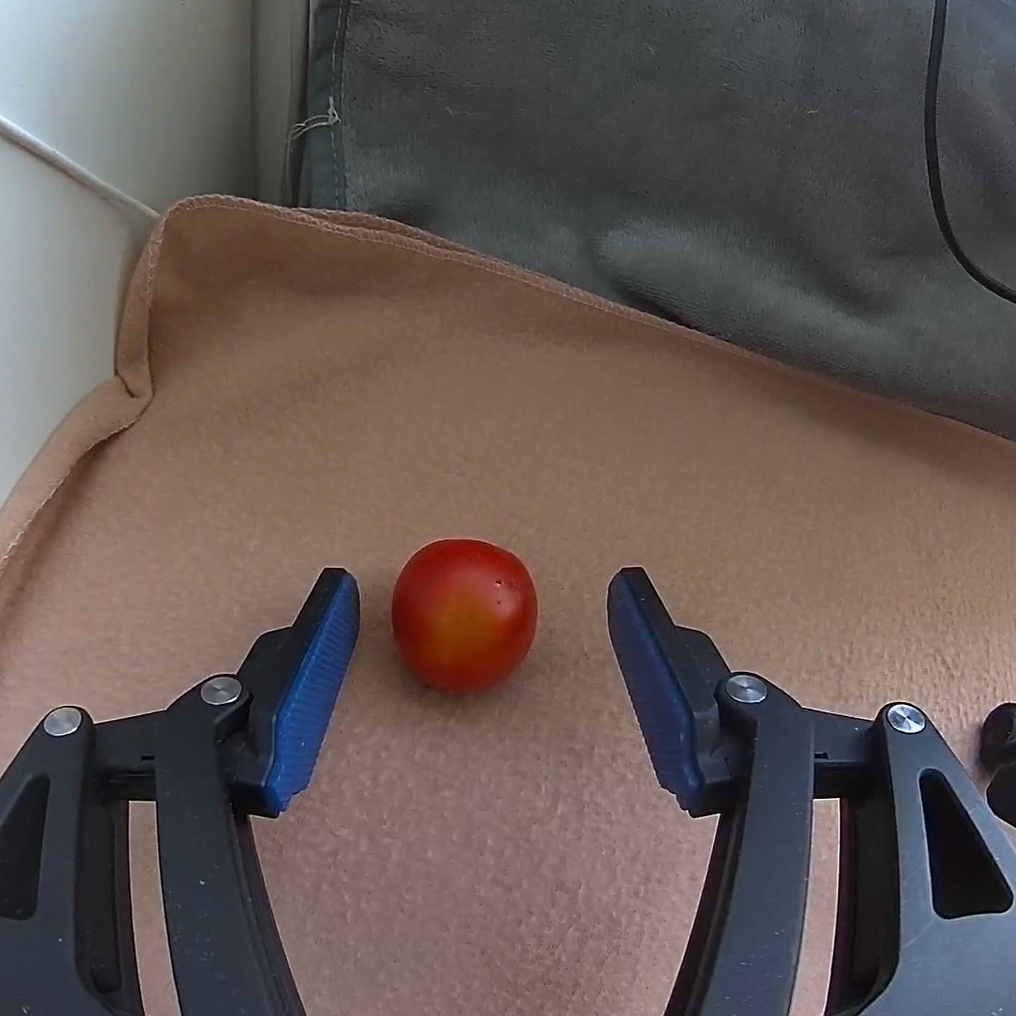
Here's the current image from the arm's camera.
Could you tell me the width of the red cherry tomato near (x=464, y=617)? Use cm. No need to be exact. 3 centimeters
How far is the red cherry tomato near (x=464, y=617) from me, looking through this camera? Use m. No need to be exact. 0.10 meters
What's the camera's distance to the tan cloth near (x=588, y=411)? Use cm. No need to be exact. 18 centimeters
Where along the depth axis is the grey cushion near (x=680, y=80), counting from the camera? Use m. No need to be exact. 0.15 meters
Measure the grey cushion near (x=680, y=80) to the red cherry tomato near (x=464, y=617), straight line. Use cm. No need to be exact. 16 centimeters
